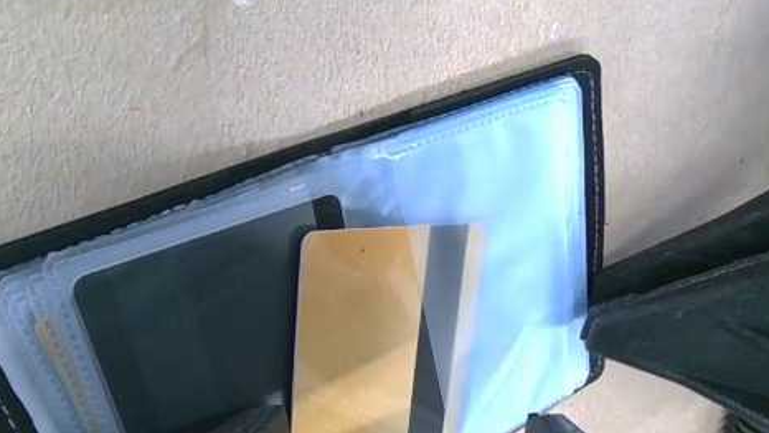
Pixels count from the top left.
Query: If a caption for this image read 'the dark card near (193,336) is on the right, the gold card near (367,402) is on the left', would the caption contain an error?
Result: yes
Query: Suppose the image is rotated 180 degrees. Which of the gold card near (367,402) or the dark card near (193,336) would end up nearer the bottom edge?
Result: the dark card
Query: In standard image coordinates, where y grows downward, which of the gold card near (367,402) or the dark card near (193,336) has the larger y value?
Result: the gold card
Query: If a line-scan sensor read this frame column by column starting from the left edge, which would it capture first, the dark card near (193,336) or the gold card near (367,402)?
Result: the dark card
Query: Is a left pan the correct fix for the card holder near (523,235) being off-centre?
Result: no
